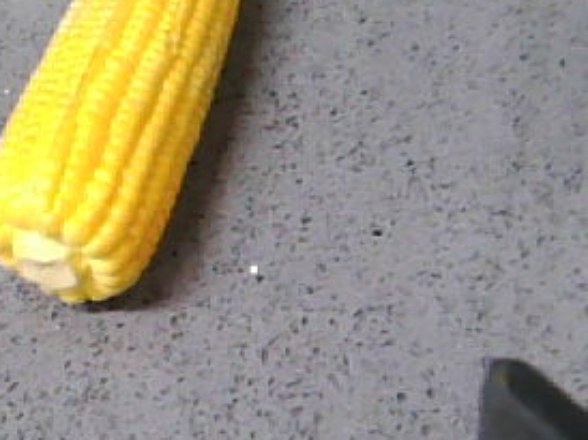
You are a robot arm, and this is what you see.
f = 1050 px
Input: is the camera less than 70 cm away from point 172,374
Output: yes
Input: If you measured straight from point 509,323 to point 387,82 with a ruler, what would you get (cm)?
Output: 9.0
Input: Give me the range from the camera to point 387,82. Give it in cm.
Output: 33.8
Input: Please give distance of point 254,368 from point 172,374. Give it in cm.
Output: 2.2
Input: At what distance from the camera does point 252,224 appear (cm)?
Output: 31.0
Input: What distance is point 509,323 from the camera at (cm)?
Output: 29.0
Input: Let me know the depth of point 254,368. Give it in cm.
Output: 28.5
